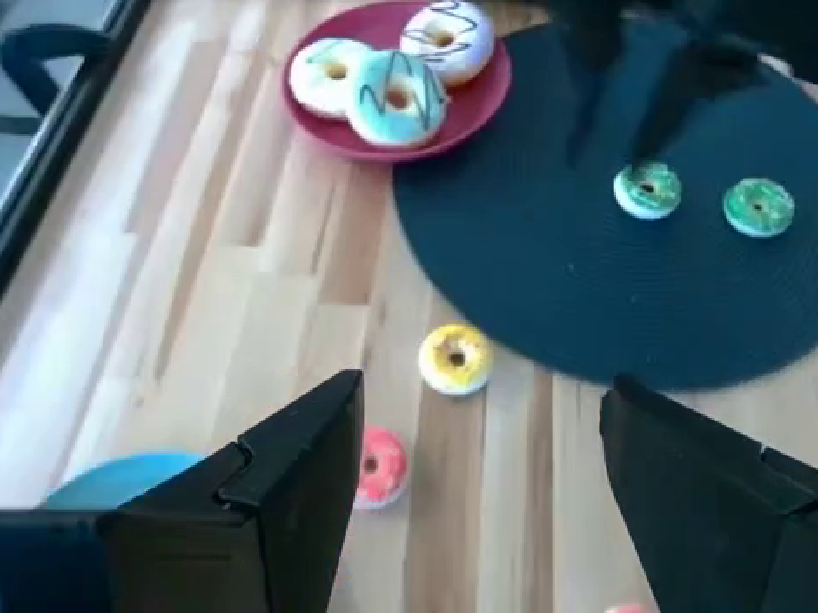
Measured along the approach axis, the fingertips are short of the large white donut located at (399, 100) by 37.9 cm.
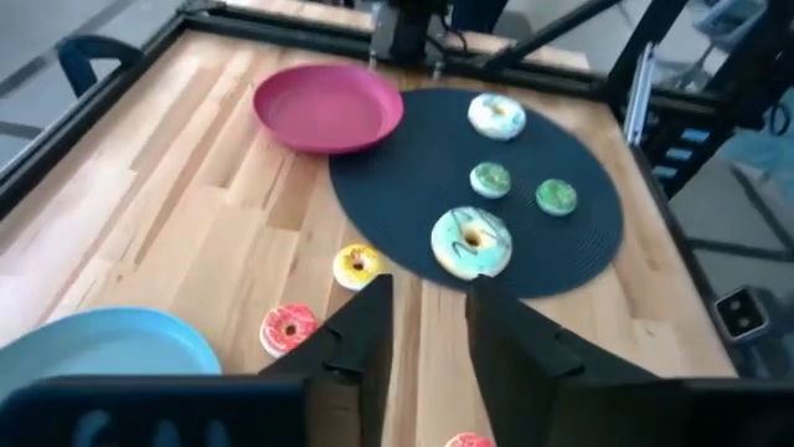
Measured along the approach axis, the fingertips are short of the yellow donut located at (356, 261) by 26.1 cm.
